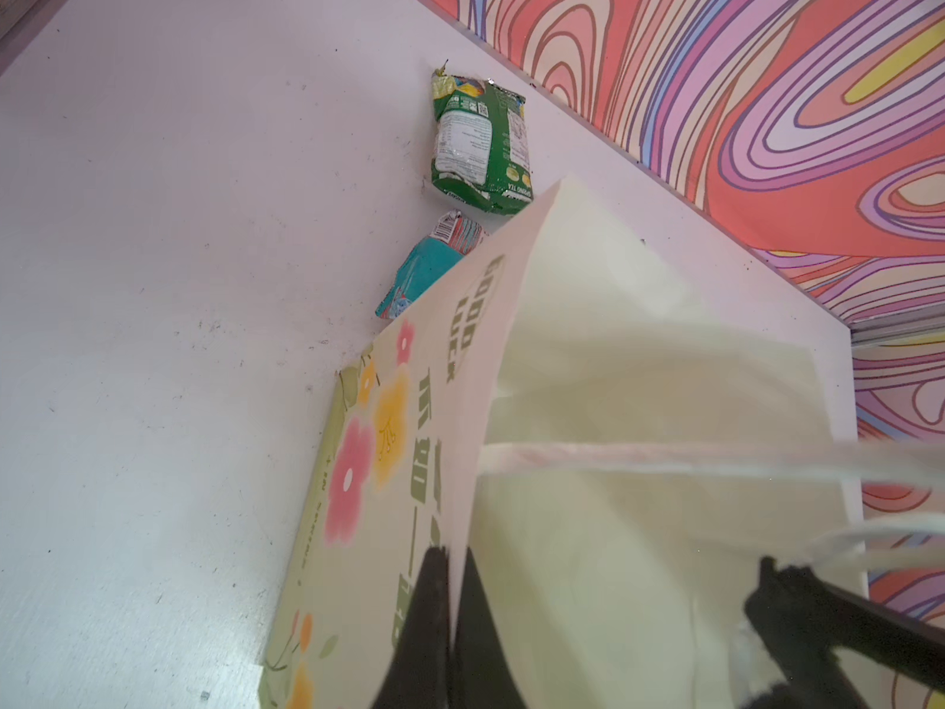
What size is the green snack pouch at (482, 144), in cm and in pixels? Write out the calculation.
Actual span ~ 13.1 cm
Opposite edges: (481, 209), (483, 82)
Span in the image = sqrt((483 - 481)**2 + (209 - 82)**2) = 127 px
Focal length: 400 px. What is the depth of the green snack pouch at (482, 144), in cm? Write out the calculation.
Depth = focal length * actual span / span in the image = 400 * 13.1 / 127 = 41.3 cm
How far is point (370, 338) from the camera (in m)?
0.349
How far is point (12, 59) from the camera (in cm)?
28.8
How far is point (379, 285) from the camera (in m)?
0.362
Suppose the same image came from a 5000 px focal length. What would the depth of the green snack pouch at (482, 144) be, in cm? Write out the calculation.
Depth = focal length * actual span / span in the image = 5000 * 13.1 / 127 = 515.7 cm
